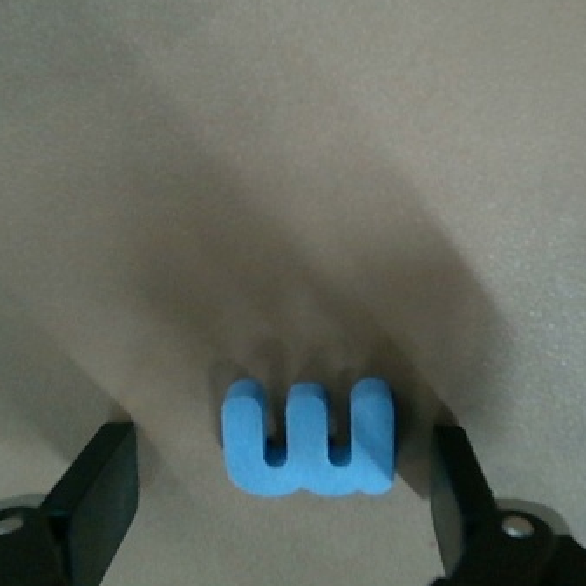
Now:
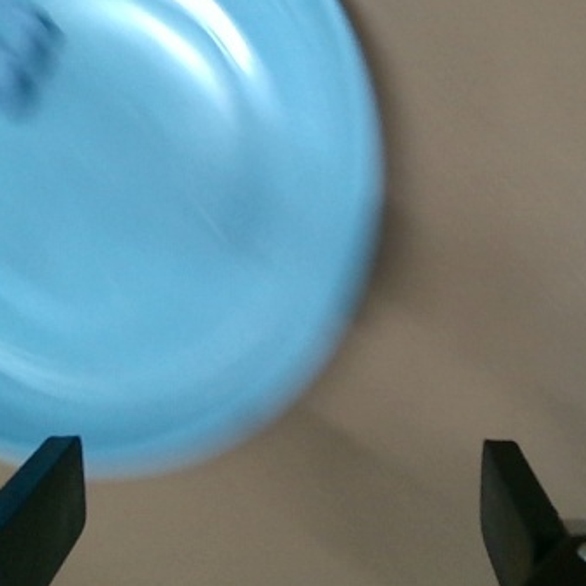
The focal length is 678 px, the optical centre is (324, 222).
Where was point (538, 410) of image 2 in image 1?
[336, 83]
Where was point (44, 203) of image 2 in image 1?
out of view
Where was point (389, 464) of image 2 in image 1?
[68, 119]
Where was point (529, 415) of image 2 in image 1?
[320, 88]
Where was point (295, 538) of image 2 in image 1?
out of view
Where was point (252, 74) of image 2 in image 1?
out of view
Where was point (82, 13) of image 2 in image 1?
out of view
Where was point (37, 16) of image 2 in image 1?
out of view
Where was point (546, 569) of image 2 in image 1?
on the gripper
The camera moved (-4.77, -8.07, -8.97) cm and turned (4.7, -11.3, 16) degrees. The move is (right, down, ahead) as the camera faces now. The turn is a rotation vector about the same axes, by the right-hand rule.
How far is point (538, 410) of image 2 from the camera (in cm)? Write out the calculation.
In image 1: (336, 83)
Lens distortion: small
With the camera's turn undone = (336, 83) rotated by (-4.7, 11.3, -16) degrees = (437, 121)
Parallax in y = 121 - 410 = -289 px
Pixels from centre = 121 - 222 = -101 px
Depth = (focal length · move down - pixels from centre · move ahead) / parallax = (678 · (-8.07) - (-101) · (-8.97)) / (-289) = (-5471.46 - 905.97) / (-289) = -6377.43 / (-289) = 22.1 cm
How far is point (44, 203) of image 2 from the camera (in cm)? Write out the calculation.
In image 1: out of view, so can't triangulate
Depth ≈ 22.8 cm
